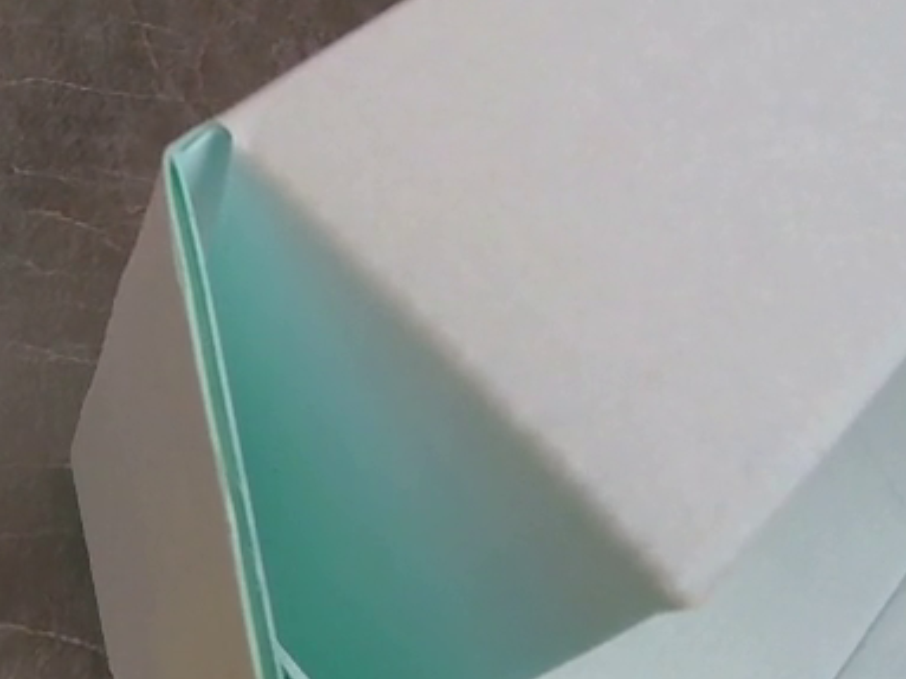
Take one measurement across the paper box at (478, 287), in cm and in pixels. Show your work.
True span ≈ 4.3 cm
Edge pixels: (163, 166), (850, 430)
Span in pixels = √((850 - 163)² + (430 - 166)²) = 736 px
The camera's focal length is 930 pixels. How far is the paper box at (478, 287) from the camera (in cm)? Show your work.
Depth = focal length · true span / span in pixels = 930 · 4.3 / 736 = 5.4 cm
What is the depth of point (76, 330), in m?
0.159
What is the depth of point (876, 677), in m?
0.213
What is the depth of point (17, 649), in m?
0.147
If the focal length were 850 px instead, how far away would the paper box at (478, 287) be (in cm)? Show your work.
Depth = focal length · true span / span in pixels = 850 · 4.3 / 736 = 5.0 cm
